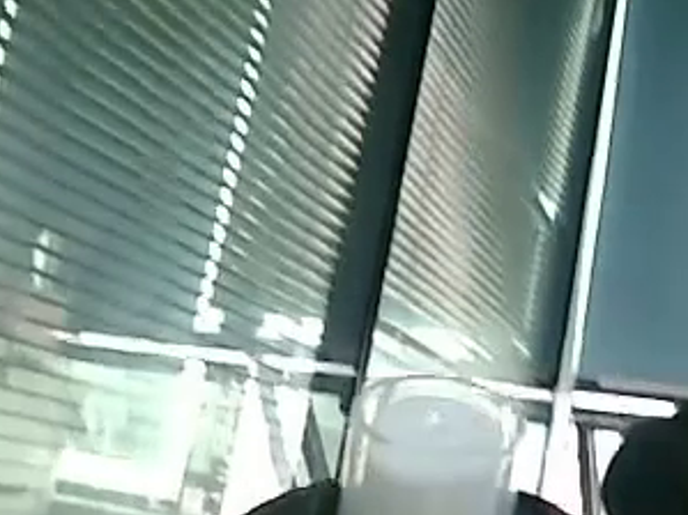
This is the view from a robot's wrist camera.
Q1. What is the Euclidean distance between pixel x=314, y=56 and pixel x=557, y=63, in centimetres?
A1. About 59.1 cm apart.

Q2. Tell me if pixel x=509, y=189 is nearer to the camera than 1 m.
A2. No

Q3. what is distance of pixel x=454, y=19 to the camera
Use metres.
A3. Roughly 1.457 m.

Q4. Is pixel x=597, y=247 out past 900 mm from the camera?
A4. Yes

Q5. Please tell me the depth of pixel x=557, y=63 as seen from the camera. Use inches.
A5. It's 66.5 in away.

